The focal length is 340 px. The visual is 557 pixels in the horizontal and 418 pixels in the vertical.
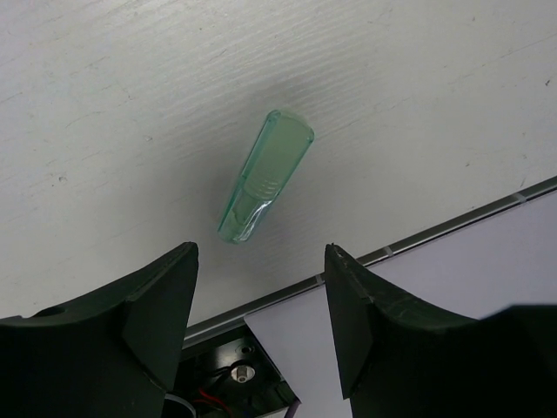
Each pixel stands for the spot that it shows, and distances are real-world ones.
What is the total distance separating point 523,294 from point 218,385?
0.847 feet

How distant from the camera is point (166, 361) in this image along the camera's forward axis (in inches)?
4.25

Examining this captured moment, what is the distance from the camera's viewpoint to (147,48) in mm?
163

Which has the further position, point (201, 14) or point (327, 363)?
point (327, 363)

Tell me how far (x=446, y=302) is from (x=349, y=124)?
6.62 inches

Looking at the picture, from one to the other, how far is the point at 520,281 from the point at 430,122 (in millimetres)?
162

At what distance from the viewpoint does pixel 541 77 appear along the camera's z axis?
19.3 centimetres

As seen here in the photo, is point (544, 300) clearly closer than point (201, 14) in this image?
No

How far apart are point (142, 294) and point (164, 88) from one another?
120 millimetres

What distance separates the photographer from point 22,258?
20.8 cm

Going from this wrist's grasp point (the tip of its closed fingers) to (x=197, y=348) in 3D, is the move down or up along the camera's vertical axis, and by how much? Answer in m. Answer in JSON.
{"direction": "down", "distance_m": 0.087}

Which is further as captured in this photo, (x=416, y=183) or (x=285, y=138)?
(x=416, y=183)

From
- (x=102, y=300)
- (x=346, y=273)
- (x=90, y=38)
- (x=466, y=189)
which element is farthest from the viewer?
(x=466, y=189)

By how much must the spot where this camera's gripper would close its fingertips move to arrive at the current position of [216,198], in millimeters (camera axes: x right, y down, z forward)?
(-28, -25, 55)

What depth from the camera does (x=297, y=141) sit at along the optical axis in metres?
0.182

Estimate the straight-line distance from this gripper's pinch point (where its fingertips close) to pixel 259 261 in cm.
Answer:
8.2

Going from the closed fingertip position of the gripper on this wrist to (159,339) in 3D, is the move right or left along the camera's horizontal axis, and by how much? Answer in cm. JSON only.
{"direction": "left", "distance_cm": 2.8}

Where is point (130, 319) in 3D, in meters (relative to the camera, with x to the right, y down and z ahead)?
(-0.034, 0.026, 0.081)

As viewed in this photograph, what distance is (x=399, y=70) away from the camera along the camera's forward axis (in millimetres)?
181

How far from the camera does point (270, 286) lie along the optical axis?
0.242 metres

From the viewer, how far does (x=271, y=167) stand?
18.6cm

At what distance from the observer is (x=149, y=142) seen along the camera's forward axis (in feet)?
0.602

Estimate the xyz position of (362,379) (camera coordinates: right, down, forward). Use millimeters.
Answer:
(23, 42, 85)

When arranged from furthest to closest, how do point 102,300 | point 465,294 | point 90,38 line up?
point 465,294 → point 90,38 → point 102,300

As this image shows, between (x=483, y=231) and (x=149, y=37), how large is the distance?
0.239 meters

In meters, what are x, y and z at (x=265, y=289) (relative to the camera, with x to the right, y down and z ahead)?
(-0.005, 0.055, 0.242)

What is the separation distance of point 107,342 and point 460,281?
258mm
